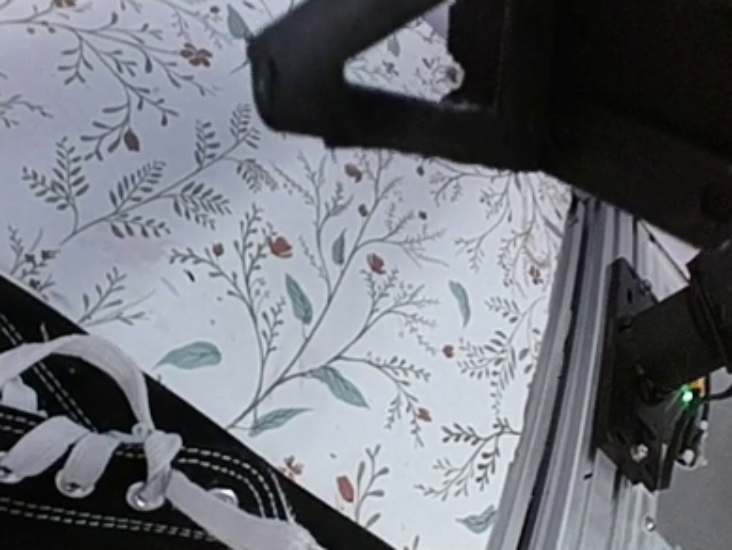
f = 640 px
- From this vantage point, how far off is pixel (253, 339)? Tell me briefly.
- Its depth is about 24.7 cm.
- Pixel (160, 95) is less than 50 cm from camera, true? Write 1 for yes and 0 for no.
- 1
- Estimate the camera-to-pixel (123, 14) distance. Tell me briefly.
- Approximately 29.2 cm.
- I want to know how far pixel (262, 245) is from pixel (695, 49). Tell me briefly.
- Around 20.1 cm.
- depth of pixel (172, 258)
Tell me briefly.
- 24.1 cm or so.
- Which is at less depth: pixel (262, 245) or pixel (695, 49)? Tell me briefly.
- Pixel (695, 49) is the nearer one.
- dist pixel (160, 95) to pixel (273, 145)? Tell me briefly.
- Looks like 6.2 cm.
